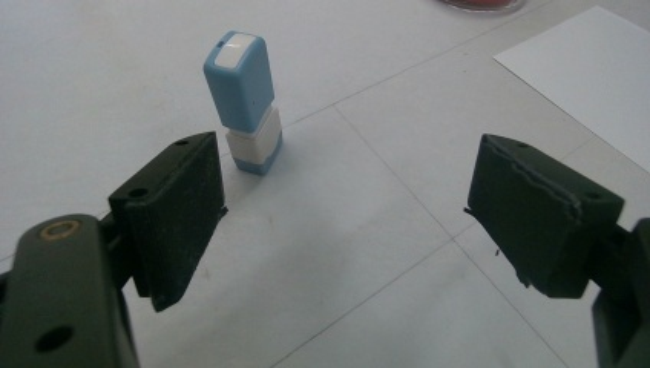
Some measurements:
what is distance of the spot at pixel x=495, y=235 to the camera
Roughly is fine. Answer: Approximately 0.09 m.
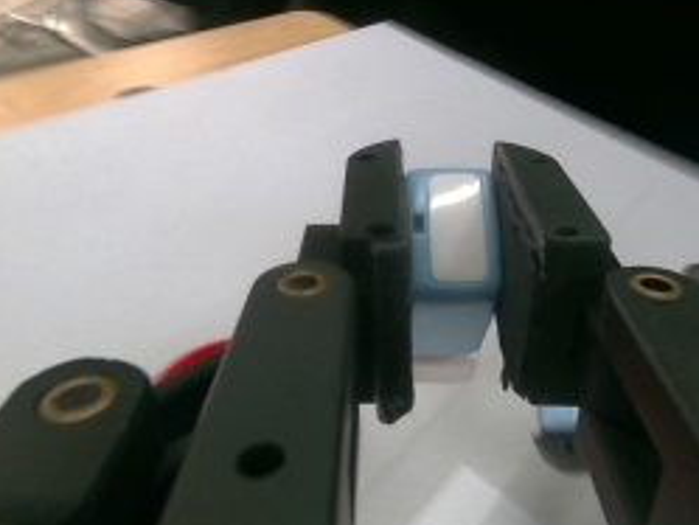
what is distance of the spot at pixel x=82, y=183 to the camera
Roughly is fine. Answer: Approximately 0.34 m.
